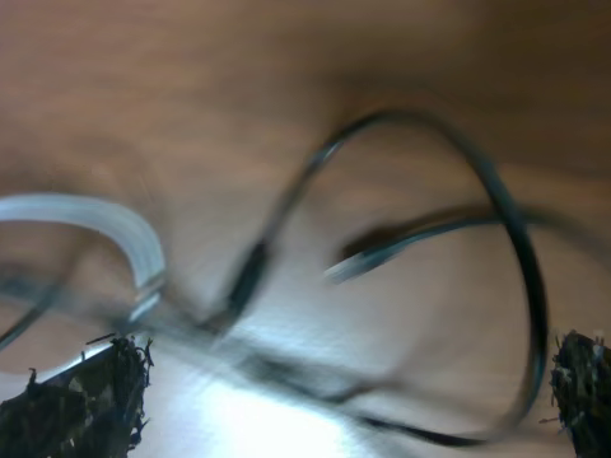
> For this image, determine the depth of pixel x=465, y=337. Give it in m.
0.185 m
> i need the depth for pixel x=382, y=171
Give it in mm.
184 mm
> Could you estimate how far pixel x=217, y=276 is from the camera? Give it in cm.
19.7 cm
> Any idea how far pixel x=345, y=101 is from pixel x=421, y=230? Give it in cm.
6.8 cm
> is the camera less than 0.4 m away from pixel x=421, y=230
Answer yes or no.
Yes
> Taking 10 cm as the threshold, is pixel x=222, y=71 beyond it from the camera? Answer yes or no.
Yes
